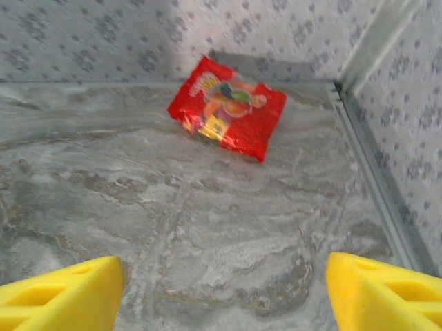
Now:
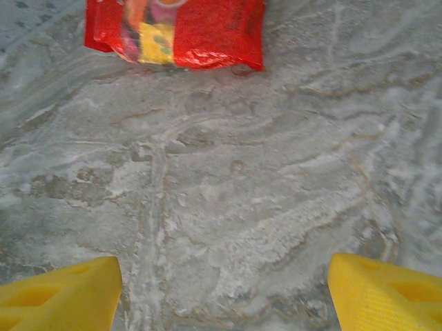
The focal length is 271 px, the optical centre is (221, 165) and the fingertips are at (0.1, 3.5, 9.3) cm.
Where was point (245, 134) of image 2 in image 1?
[242, 192]
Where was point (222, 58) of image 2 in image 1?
[248, 148]
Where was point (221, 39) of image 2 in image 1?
[251, 139]
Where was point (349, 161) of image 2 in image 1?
[294, 222]
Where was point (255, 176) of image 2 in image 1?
[243, 216]
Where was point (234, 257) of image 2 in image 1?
[219, 260]
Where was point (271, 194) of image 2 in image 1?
[250, 228]
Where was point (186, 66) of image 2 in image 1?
[225, 145]
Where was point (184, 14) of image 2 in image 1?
[237, 121]
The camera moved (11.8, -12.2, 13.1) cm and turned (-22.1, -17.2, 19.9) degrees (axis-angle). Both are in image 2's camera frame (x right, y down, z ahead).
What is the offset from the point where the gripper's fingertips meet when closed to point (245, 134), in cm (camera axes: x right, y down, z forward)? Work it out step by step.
Same point in image 1: (242, 192)
Lens distortion: small
Without the rotation = (242, 192) rotated by (22.1, 17.2, -19.9) degrees = (320, 59)
Parallax in x = 320 - 245 = 75 px
Pixels from centre = 320 - 221 = 99 px
Depth = (focal length * move right - pixels from centre * move ahead) / parallax = (271 * 11.8 - 99 * 13.1) / 75 = (3197.8 - 1296.9) / 75 = 1900.9 / 75 = 25.3 cm
Right of the camera = (x - centre x) * depth / focal length = (245 - 221) * 25.3 / 271 = 2.2 cm
Down from the camera = (y - centre y) * depth / focal length = (134 - 165) * 25.3 / 271 = -2.9 cm
Offset = (right, down, depth) - fingertips = (2.2, -2.9, 25.3) - (0.1, 3.5, 9.3) = (2.1, -6.4, 16.0) cm
If I closed now, would that point be between the fingertips? no
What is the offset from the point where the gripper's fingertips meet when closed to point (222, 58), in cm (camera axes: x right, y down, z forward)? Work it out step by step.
Same point in image 1: (248, 148)
Lens distortion: small
Without the rotation = (248, 148) rotated by (22.1, 17.2, -19.9) degrees = (313, 3)
Parallax in x = 313 - 222 = 91 px
Pixels from centre = 313 - 221 = 92 px
Depth = (focal length * move right - pixels from centre * move ahead) / parallax = (271 * 11.8 - 92 * 13.1) / 91 = (3197.8 - 1205.2) / 91 = 1992.6 / 91 = 21.9 cm
Right of the camera ~ 0.1 cm
Down from the camera ~ -8.8 cm
Offset = (right, down, depth) - fingertips = (0.1, -8.8, 21.9) - (0.1, 3.5, 9.3) = (0.0, -12.3, 12.6) cm
If I closed now, would that point be between the fingertips? no
